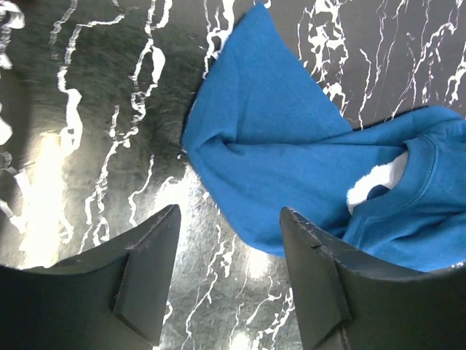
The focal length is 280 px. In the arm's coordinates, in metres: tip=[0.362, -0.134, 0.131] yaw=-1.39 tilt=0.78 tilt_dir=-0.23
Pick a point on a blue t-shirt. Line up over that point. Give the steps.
Blue t-shirt: at (290, 146)
Spot straight below the gripper: (183, 177)
Gap right in the picture ≈ 0.096 m
Gap up in the picture ≈ 0.029 m
Picture right, in the arm's axes = (cos(yaw), sin(yaw)) = (cos(-1.39), sin(-1.39)) = (0.180, -0.984)
Picture up, in the arm's axes = (-sin(yaw), cos(yaw)) = (0.984, 0.180)
Move = gap right × picture right + gap up × picture up = 0.096 × (0.180, -0.984) + 0.029 × (0.984, 0.180) = (0.046, -0.089) m
New position = tip + move = (0.362, -0.134) + (0.046, -0.089) = (0.408, -0.223) m
Distance to move = √(0.046² + (-0.089)²) = 0.100 m
Lined up already (within 0.02 m)? 0.100 ≥ 0.02, so no
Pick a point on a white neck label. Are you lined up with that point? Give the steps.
White neck label: at (374, 182)
Spot straight below the gripper: (183, 177)
Gap right in the picture ≈ 0.210 m
Gap up in the picture ≈ -0.012 m
Picture right, in the arm's axes = (cos(yaw), sin(yaw)) = (cos(-1.39), sin(-1.39)) = (0.180, -0.984)
Picture up, in the arm's axes = (-sin(yaw), cos(yaw)) = (0.984, 0.180)
Move = gap right × picture right + gap up × picture up = 0.210 × (0.180, -0.984) + (-0.012) × (0.984, 0.180) = (0.026, -0.209) m
New position = tip + move = (0.362, -0.134) + (0.026, -0.209) = (0.388, -0.343) m
Distance to move = √(0.026² + (-0.209)²) = 0.211 m
Lined up (within 0.02 m)? 0.211 ≥ 0.02, so no
